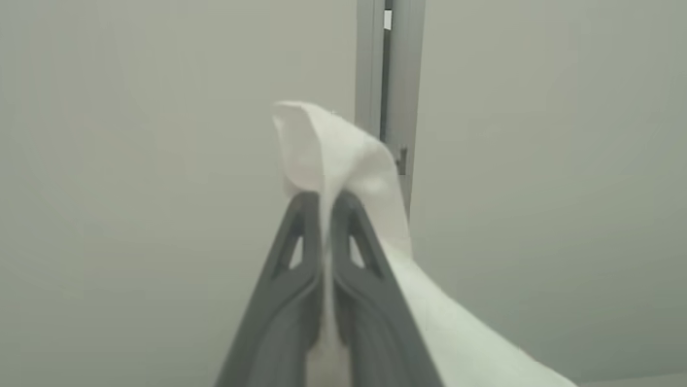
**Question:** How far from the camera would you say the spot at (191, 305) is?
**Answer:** About 0.613 m.

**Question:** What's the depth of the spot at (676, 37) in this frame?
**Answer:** That's 0.579 m.

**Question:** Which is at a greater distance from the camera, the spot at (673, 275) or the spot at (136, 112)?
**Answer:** Probably the spot at (673, 275).

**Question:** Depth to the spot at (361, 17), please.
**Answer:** I'd estimate 0.524 m.

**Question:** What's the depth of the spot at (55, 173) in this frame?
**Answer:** Around 0.534 m.

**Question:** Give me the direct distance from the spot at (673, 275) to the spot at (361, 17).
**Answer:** roughly 0.583 m

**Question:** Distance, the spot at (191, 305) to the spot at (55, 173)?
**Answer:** approx 0.228 m

